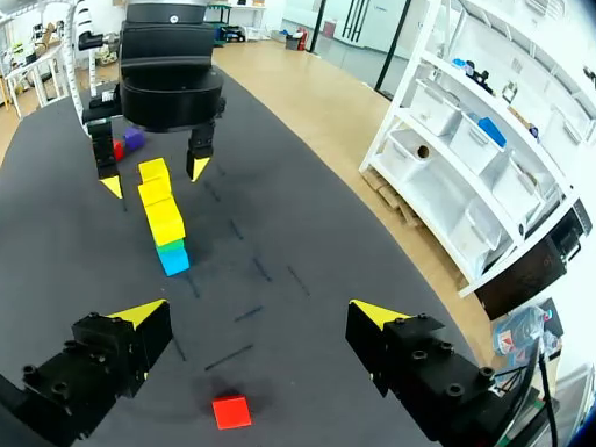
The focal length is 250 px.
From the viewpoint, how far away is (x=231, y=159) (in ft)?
1.297

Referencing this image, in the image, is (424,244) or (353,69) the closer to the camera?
(424,244)

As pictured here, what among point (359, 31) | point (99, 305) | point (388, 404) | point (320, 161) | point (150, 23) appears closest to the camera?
point (150, 23)

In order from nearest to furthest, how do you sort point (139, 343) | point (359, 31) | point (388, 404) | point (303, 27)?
point (139, 343)
point (388, 404)
point (359, 31)
point (303, 27)

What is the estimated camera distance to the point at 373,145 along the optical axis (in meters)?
1.541

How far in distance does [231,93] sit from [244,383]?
606mm

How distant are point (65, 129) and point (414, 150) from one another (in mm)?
1632

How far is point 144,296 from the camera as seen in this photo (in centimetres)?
23.1

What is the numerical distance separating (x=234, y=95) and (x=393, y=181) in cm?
123.6

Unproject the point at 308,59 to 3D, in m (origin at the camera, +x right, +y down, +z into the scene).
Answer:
(0.224, -2.394, 3.032)

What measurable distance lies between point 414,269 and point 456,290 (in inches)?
51.29

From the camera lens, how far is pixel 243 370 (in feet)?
0.719

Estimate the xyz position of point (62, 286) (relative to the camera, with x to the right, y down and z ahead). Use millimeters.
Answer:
(-291, 83, 193)

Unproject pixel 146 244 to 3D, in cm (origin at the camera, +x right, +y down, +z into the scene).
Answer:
(-18.9, 2.8, 26.8)

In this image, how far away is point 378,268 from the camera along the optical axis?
0.340 m

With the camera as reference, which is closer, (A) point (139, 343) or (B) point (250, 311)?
(A) point (139, 343)

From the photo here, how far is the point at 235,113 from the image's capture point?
0.487 meters

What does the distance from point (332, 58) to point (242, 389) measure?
4.038 meters

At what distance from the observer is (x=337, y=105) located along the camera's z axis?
2.281 m

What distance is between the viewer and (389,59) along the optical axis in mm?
2439

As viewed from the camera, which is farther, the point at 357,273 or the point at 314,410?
the point at 357,273

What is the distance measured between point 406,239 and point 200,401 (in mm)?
1469

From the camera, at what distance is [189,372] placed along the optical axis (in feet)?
0.660
